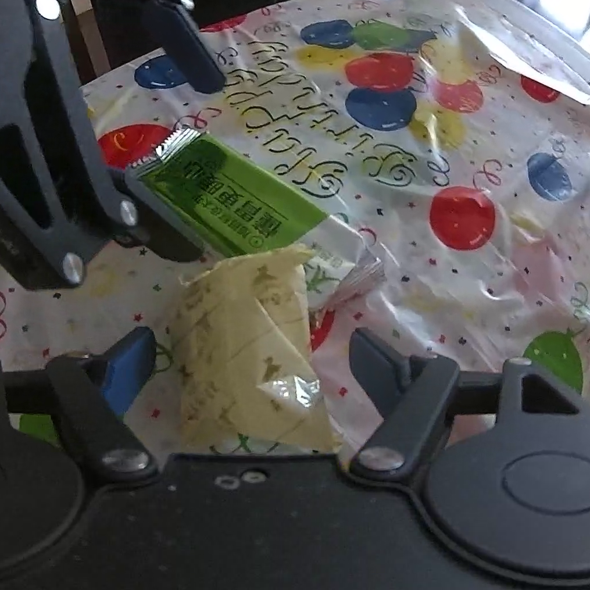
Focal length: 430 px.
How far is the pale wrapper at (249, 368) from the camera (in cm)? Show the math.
Physical size ≈ 6.3 cm
Endpoints: (235, 258), (258, 438)
Size in the image = sqrt((258 - 235)^2 + (438 - 258)^2) = 181 px
Depth = focal length * physical size / size in the image = 430 * 6.3 / 181 = 15.0 cm
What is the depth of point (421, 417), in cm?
6.7
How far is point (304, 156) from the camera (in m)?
0.238
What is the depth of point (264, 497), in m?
0.050
